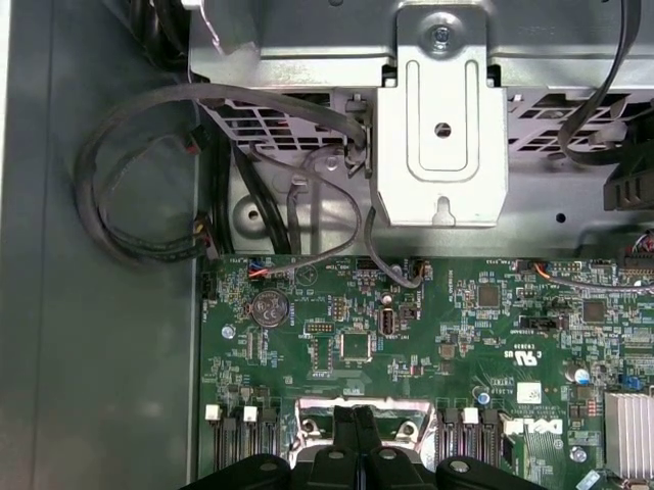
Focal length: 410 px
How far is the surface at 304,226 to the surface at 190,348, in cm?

Approximately 9.6 centimeters.

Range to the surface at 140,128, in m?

Approximately 0.159 meters.

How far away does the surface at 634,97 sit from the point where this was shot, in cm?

Approximately 15.9 centimeters.

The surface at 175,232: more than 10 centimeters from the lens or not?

Yes.

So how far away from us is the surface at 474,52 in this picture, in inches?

Approximately 5.9 inches.

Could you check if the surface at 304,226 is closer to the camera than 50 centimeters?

Yes.

